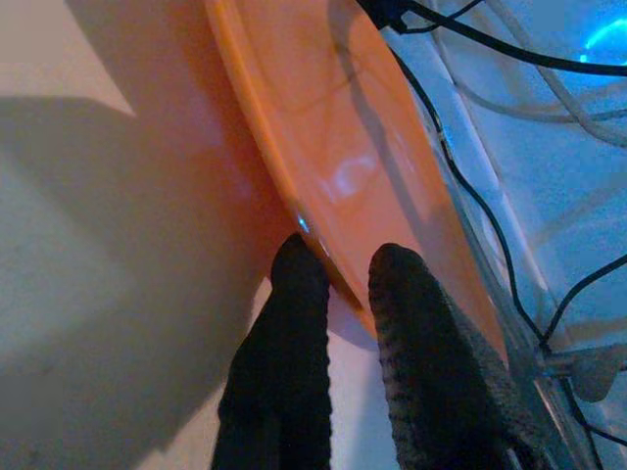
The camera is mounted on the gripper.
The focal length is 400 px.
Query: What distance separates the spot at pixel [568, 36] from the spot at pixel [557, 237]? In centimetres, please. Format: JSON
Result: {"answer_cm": 18.6}
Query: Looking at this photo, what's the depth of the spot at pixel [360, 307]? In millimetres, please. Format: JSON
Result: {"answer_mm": 92}
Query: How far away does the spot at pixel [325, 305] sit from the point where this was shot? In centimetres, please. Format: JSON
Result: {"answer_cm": 7.7}
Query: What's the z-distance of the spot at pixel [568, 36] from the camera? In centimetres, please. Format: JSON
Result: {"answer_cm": 31.3}
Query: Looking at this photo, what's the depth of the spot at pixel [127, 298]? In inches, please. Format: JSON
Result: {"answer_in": 2.9}
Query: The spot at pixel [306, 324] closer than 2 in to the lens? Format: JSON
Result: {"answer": false}
